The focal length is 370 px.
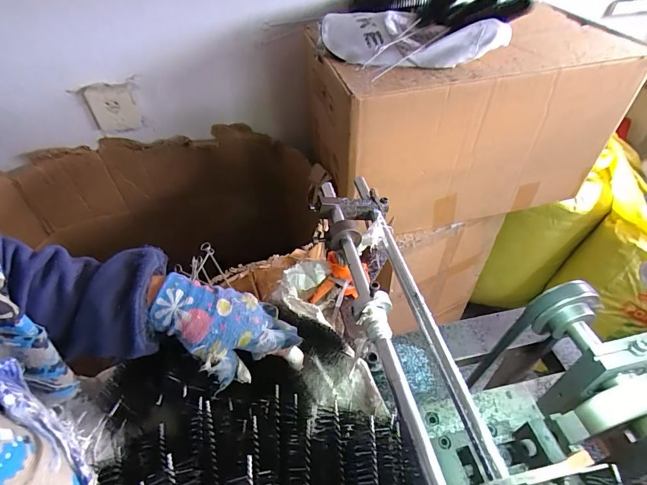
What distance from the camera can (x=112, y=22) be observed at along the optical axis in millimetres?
715

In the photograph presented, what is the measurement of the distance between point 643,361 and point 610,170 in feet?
2.615

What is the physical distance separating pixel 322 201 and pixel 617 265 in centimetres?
78.3

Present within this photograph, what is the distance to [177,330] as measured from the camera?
0.330 metres

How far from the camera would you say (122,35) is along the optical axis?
0.731m

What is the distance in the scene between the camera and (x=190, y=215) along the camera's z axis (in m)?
1.041

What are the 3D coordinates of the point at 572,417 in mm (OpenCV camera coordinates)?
(207, 146, 306)

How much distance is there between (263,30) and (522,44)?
492 millimetres

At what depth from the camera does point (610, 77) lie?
59.5 centimetres

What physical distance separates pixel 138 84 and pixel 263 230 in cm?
47.2

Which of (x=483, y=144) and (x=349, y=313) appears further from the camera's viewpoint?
(x=483, y=144)

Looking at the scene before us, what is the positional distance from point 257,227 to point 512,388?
0.807 meters

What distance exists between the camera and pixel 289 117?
31.07 inches

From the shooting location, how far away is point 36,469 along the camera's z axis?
0.169 meters

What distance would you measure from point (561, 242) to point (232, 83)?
89.6 cm

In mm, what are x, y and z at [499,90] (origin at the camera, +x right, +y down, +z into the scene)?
(267, -231, 559)

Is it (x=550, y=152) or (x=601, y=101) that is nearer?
(x=601, y=101)

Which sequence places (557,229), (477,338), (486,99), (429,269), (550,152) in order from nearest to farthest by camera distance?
1. (477,338)
2. (486,99)
3. (550,152)
4. (429,269)
5. (557,229)

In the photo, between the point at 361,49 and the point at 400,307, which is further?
the point at 400,307

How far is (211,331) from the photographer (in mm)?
332

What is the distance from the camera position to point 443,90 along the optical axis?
54.2cm

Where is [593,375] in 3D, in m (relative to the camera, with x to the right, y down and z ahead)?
(0.222, 0.109, 0.303)

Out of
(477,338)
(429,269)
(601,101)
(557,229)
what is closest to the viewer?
(477,338)
